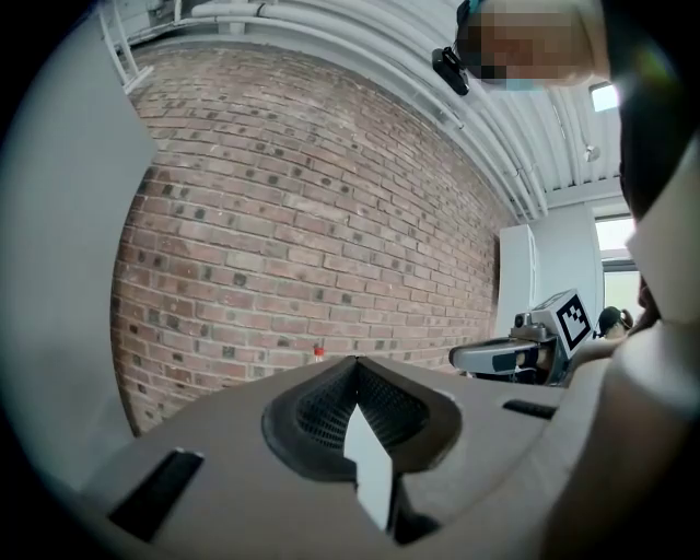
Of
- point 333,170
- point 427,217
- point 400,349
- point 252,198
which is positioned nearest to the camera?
point 252,198

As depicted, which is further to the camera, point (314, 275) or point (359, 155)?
point (359, 155)

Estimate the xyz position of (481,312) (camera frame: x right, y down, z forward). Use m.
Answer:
(1.017, 0.276, 1.086)

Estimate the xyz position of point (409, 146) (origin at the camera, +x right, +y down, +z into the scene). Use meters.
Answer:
(0.334, -0.765, 0.782)

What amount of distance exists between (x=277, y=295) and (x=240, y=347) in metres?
0.21

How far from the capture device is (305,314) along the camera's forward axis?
541mm

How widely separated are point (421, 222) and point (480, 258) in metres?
0.72

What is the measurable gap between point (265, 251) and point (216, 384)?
0.48m

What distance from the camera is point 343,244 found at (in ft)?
1.98

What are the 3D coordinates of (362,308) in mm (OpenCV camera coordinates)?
(40, 124, 633)

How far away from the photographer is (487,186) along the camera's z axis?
1266 millimetres

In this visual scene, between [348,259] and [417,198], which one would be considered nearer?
[348,259]

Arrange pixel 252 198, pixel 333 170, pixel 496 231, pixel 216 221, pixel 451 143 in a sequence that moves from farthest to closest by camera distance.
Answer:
pixel 496 231 > pixel 451 143 > pixel 333 170 > pixel 252 198 > pixel 216 221

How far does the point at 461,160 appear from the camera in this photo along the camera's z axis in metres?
1.06

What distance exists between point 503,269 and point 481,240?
0.35 meters

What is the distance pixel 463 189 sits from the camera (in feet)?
3.32

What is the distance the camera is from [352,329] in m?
0.61

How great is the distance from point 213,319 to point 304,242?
1.275 ft

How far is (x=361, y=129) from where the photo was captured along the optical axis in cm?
64.7

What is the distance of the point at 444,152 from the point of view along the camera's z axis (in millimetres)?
945

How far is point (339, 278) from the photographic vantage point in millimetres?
594

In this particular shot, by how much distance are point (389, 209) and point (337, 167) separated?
0.29 m
